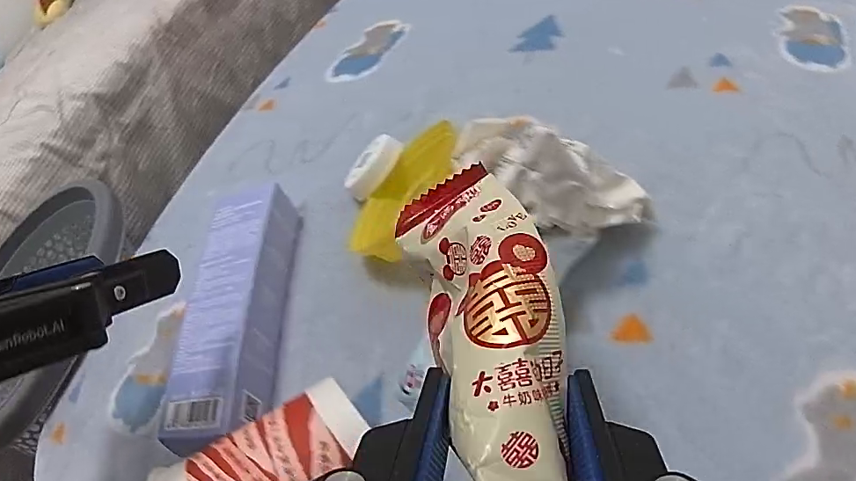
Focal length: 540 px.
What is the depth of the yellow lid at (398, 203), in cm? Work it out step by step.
True size ≈ 7.8 cm
Edges: (366, 255), (449, 122)
Size in the image = √((449 - 366)² + (255 - 122)²) = 157 px
Depth = focal length · true size / size in the image = 540 · 7.8 / 157 = 26.8 cm
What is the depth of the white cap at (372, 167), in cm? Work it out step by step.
True size ≈ 3.8 cm
Edges: (351, 194), (395, 139)
Size in the image = √((395 - 351)² + (194 - 139)²) = 70 px
Depth = focal length · true size / size in the image = 540 · 3.8 / 70 = 29.3 cm
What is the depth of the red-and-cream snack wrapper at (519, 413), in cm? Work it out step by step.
True size ≈ 2.4 cm
Edges: (451, 432), (564, 401)
Size in the image = √((564 - 451)² + (432 - 401)²) = 117 px
Depth = focal length · true size / size in the image = 540 · 2.4 / 117 = 11.1 cm
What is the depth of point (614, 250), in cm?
24.4
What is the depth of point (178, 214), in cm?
34.4
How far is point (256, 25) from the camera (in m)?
0.69
